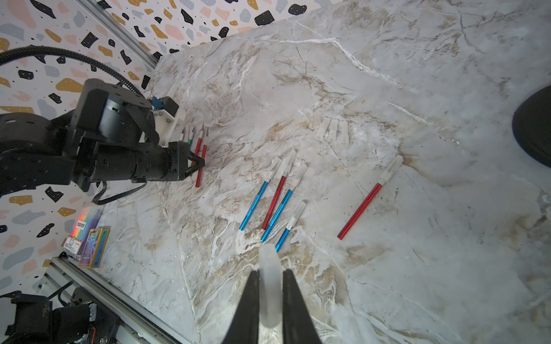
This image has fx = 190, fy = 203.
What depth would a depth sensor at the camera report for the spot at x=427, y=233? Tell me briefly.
Depth: 243 millimetres.
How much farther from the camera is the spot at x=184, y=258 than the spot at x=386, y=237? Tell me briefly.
127 millimetres more distance.
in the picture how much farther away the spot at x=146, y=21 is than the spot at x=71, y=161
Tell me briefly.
Something like 428 millimetres.
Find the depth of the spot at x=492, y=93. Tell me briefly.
That's 265 millimetres.
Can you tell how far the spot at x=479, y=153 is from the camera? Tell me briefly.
The depth is 249 millimetres.
